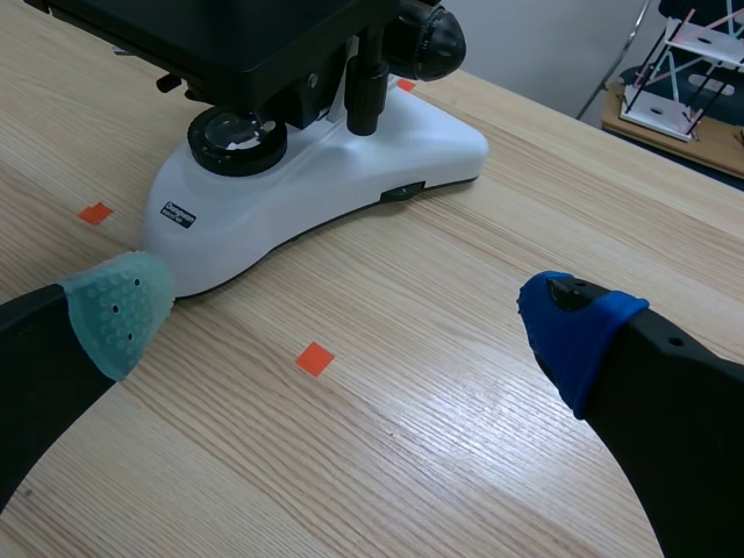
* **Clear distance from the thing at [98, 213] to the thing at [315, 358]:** 20 cm
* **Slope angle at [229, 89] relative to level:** 81 deg
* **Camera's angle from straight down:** 34 deg
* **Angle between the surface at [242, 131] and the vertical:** 86 deg
